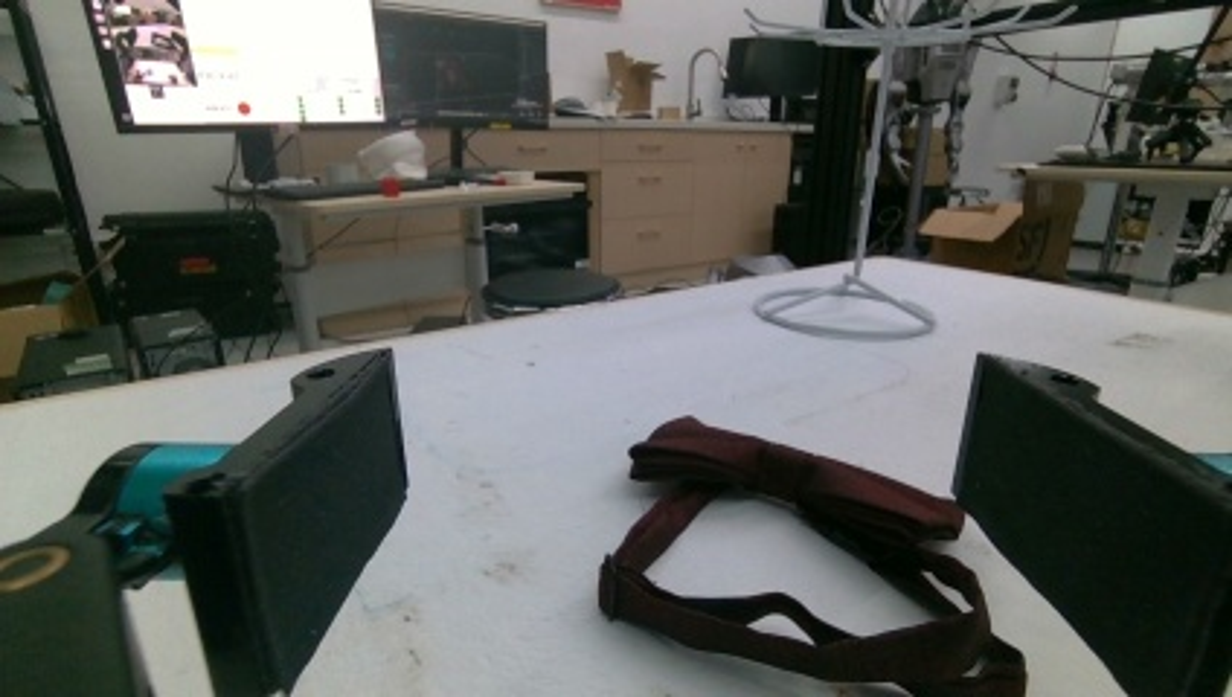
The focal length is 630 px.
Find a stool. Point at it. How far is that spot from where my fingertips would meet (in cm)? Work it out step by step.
Where the fingertips would meet: at (670, 390), depth ~ 11.4 cm
Stool: at (533, 291), depth ~ 139.0 cm
Ahead = object depth - fingertip depth = 139.0 - 11.4 = 127.6 cm
Right of the fingertips ~ -19.3 cm
Down from the fingertips ~ -13.2 cm
Total distance = sqrt(ahead**2 + right**2 + down**2) = sqrt(127.6**2 + (-19.3)**2 + (-13.2)**2) = 129.7 cm
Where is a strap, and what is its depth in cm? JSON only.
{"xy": [861, 506], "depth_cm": 21.1}
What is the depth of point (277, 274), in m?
2.523
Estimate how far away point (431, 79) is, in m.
1.856
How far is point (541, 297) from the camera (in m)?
1.352
